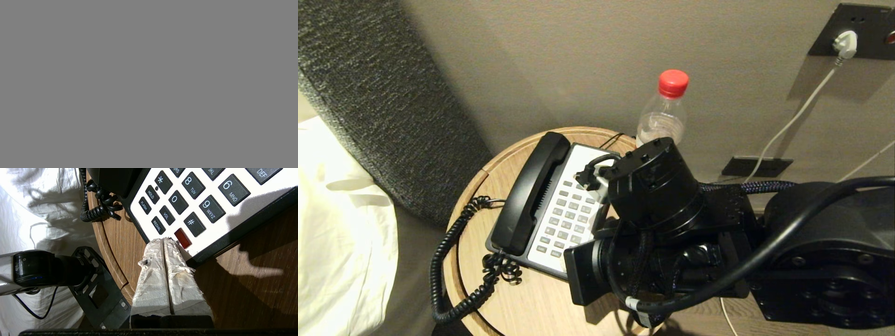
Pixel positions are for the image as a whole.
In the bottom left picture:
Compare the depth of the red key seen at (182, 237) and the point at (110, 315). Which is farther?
The point at (110, 315) is the farther one.
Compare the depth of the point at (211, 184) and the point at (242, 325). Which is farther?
The point at (242, 325) is the farther one.
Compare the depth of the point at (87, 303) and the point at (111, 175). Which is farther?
The point at (87, 303) is the farther one.
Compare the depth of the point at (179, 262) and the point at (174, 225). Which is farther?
The point at (174, 225) is the farther one.
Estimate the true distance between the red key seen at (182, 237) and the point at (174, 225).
Just about 0.5 inches.
